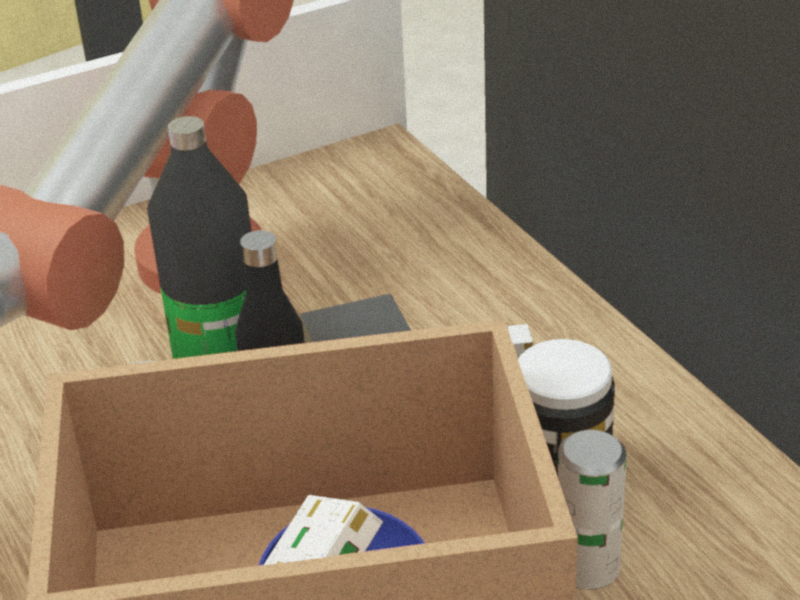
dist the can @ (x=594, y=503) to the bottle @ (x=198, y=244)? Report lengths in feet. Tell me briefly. Around 1.3 feet.
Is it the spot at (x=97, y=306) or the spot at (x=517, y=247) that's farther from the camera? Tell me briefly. The spot at (x=517, y=247), it's more distant.
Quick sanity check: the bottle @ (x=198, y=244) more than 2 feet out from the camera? yes
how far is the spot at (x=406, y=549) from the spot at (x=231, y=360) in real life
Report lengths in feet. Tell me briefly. Somewhere around 0.9 feet.
